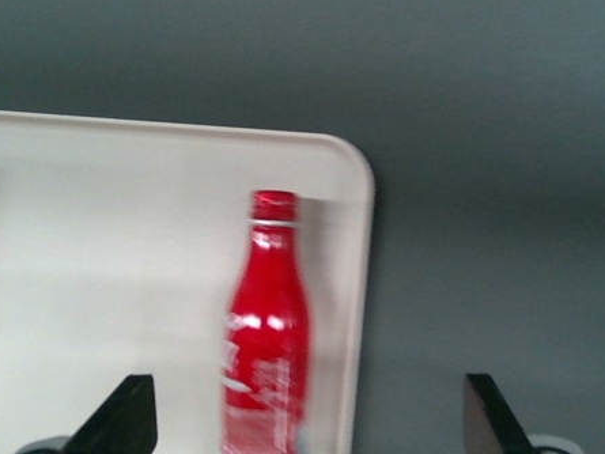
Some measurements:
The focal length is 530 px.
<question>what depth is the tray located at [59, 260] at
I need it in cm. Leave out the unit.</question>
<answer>37.7</answer>
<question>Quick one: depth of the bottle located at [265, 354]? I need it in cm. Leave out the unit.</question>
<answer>31.5</answer>
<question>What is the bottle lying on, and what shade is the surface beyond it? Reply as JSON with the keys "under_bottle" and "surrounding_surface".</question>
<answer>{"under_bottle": "a pale tray", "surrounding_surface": "dark grey"}</answer>
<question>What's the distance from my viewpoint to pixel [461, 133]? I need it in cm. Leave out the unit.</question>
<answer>33.9</answer>
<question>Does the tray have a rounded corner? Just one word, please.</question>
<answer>Yes</answer>
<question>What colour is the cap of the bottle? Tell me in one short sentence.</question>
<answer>The bottle's cap is red.</answer>
